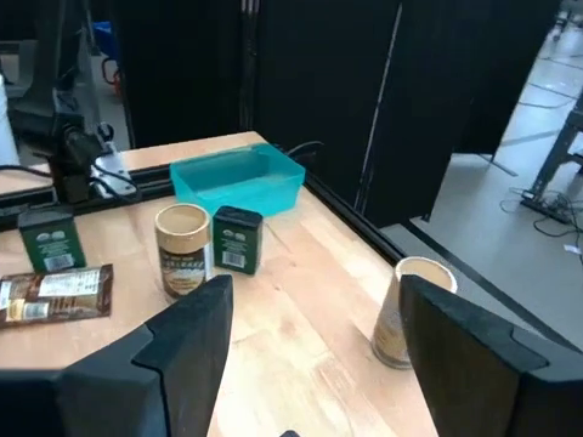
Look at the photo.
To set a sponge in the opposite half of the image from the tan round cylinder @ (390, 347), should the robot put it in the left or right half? left
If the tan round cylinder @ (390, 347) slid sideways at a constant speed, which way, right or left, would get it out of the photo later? left
